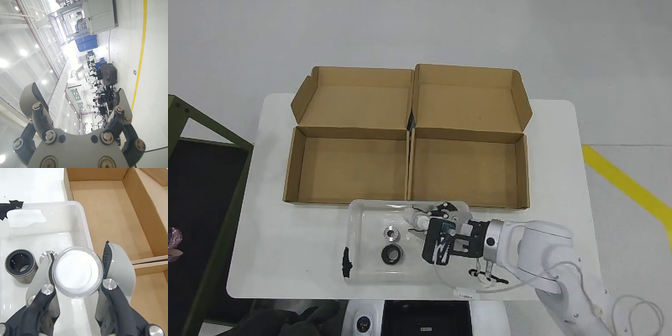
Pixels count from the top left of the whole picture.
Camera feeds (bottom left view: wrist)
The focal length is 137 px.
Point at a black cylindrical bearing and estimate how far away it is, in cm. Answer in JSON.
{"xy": [21, 266], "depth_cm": 28.8}
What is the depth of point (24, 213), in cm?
27.1
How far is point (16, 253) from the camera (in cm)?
24.9
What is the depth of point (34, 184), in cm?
40.7
